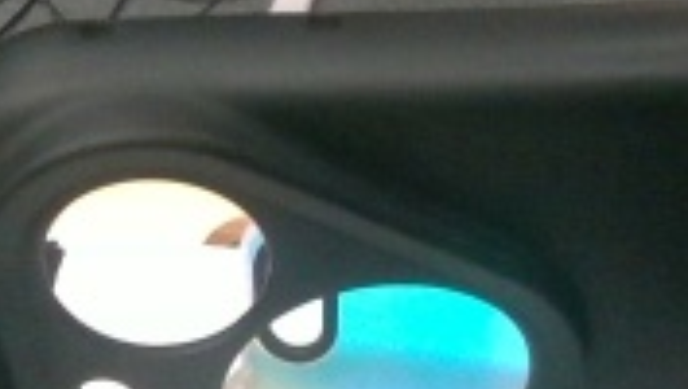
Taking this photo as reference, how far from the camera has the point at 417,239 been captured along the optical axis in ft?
0.23

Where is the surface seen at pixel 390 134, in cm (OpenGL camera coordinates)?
(0.4, 0.5, -6.7)

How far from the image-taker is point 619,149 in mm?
70

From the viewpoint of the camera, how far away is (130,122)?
0.06 metres

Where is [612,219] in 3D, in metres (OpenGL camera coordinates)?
(0.023, -0.002, -0.074)

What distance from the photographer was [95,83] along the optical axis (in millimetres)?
65

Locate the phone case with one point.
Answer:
[410,344]

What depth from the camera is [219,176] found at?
0.218 feet

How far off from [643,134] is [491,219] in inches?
0.54

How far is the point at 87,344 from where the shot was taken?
0.08 meters

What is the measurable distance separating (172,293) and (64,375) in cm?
26.5

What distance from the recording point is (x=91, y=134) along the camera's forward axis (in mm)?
64

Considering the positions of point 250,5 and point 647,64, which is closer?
point 647,64

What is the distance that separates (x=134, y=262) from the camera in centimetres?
34.9
